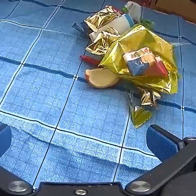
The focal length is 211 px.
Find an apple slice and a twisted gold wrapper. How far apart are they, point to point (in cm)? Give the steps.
Apple slice: at (101, 78), depth ≈ 38.1 cm
Twisted gold wrapper: at (140, 114), depth ≈ 34.1 cm
Difference across the image ≈ 8.8 cm
Depth difference = 38.1 - 34.1 = 4.0 cm
Distance = √(difference across the image² + depth difference²) = √(8.8² + 4.0²) = 9.7 cm
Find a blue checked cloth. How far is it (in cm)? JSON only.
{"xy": [15, 56], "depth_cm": 41.1}
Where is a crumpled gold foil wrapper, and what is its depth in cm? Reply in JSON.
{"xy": [145, 38], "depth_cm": 38.9}
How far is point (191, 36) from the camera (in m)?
0.503
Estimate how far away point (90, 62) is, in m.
0.412
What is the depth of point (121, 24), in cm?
43.4
